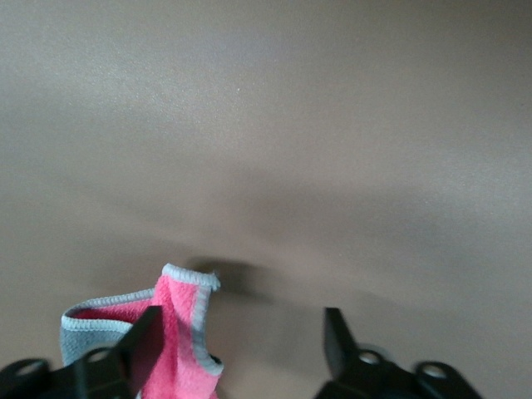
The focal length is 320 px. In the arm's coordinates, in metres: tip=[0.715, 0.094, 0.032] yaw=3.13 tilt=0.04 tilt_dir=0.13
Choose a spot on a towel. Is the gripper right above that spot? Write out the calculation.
Towel: pixel (179, 333)
Spot straight below the gripper: (252, 289)
Error right in the picture ≈ -0.032 m
Error up in the picture ≈ -0.002 m
Picture right, in the arm's axes = (cos(yaw), sin(yaw)) = (cos(3.13), sin(3.13)) = (-1.000, 0.012)
Picture up, in the arm's axes = (-sin(yaw), cos(yaw)) = (-0.012, -1.000)
Move = error right * picture right + error up * picture up = -0.032 * (-1.000, 0.012) + (-0.002) * (-0.012, -1.000) = (0.032, 0.002) m
Target = tip + move = (0.715, 0.094) + (0.032, 0.002) = (0.747, 0.096) m
Length of the move = sqrt(0.032^2 + 0.002^2) = 0.032 m
Lined up (within 0.02 m)? 0.032 >= 0.02, so no
